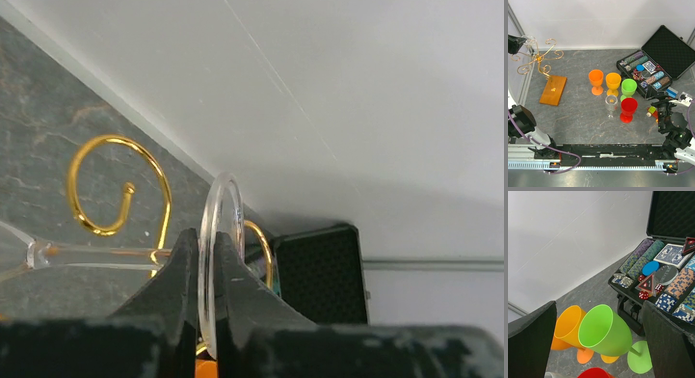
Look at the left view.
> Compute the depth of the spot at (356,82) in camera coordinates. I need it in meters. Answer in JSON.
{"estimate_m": 0.554}
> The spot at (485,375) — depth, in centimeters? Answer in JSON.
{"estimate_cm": 3.3}
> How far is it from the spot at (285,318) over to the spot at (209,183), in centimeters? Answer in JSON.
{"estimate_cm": 73.3}
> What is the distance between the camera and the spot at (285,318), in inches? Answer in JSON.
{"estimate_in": 3.0}
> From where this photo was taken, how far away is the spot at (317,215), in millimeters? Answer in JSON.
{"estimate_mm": 945}
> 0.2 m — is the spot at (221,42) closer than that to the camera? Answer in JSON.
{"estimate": false}
